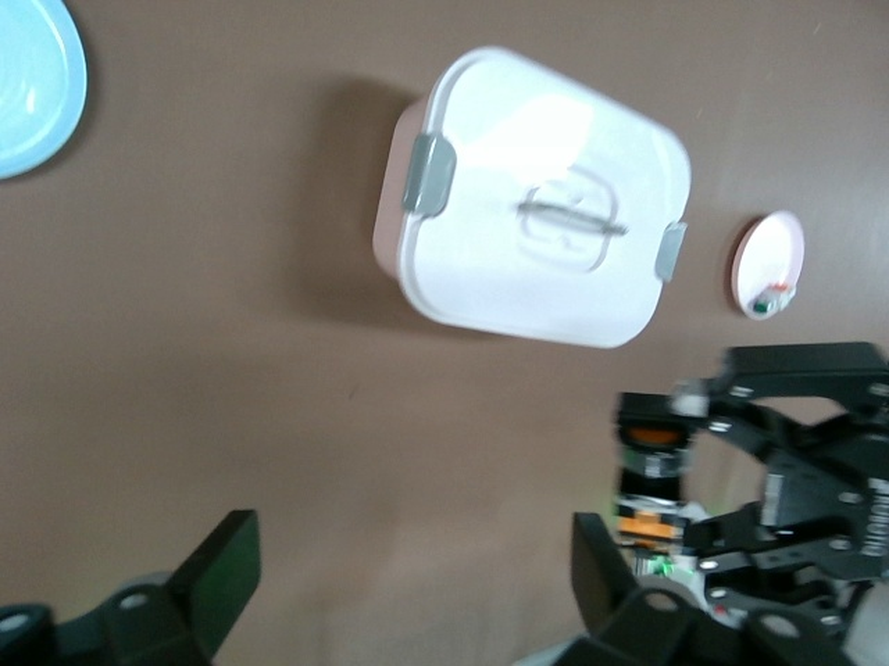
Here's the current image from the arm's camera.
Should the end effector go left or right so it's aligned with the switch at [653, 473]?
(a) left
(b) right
(b)
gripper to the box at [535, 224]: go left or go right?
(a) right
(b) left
(a)
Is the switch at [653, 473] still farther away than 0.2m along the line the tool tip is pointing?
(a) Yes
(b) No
(b)
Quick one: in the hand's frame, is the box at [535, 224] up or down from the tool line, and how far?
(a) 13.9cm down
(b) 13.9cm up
(b)
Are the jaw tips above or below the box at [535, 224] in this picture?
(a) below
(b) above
(a)
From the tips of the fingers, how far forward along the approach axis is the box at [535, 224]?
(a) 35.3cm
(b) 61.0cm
(a)
